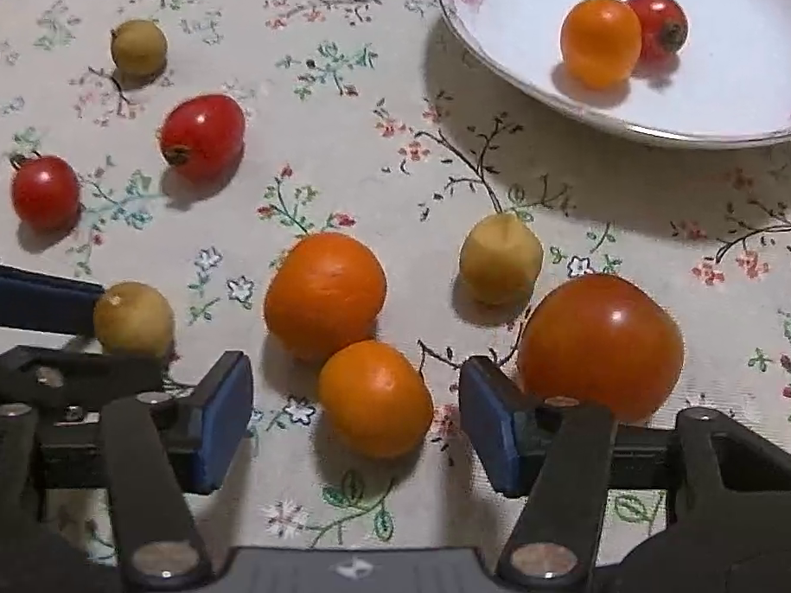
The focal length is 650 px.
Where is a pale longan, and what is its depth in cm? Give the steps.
Position in the image: (499, 258)
Edge pixels: (483, 309), (516, 214)
Apparent size = √((516 - 483)² + (309 - 214)²) = 101 px
True size ≈ 3.0 cm
Distance from the camera = focal length · true size / apparent size = 650 · 3.0 / 101 = 19.3 cm
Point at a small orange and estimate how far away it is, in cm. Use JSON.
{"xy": [375, 400], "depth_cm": 15.3}
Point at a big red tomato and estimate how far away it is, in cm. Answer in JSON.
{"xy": [602, 345], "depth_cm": 14.4}
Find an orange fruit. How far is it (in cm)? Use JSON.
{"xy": [600, 42], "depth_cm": 21.9}
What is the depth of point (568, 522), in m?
0.064
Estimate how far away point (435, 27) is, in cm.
28.2
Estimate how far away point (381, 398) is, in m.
0.153
